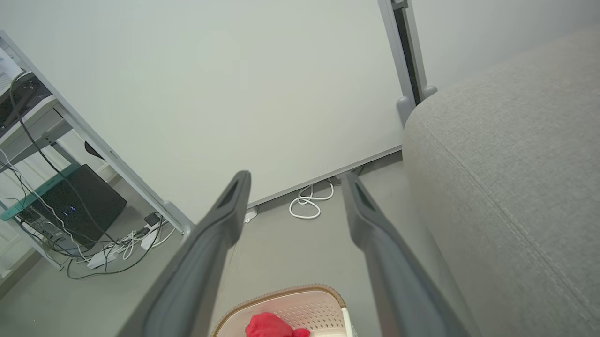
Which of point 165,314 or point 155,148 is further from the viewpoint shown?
point 155,148

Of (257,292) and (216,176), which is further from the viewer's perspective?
(216,176)

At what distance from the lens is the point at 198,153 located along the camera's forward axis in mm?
796

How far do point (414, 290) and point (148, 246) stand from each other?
1.432 metres

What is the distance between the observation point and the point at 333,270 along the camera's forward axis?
2.033 ft

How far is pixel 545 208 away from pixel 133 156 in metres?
1.013

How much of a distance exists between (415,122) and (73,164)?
2.391 m

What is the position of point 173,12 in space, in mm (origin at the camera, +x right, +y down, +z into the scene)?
(-317, -396, 568)

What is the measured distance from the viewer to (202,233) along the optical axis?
0.073 m

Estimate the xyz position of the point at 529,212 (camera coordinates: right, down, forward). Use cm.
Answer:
(20.5, 4.1, 19.1)

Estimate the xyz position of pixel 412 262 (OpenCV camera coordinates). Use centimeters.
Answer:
(3.3, 2.7, 6.4)

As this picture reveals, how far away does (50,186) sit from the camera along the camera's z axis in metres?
1.391

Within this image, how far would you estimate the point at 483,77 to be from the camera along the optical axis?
1.202 ft

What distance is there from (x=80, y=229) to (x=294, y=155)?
5.494 ft

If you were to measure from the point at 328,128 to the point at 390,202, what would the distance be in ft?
1.003

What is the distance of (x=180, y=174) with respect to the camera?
0.848 metres

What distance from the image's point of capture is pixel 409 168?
457 mm

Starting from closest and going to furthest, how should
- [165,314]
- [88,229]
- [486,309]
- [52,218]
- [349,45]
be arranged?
[165,314]
[486,309]
[349,45]
[52,218]
[88,229]

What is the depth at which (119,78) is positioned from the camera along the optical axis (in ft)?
2.154

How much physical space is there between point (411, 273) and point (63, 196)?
83.80 inches

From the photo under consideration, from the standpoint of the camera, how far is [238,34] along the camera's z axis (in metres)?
0.597

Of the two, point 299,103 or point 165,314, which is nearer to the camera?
point 165,314

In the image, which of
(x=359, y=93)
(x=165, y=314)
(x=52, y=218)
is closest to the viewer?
(x=165, y=314)
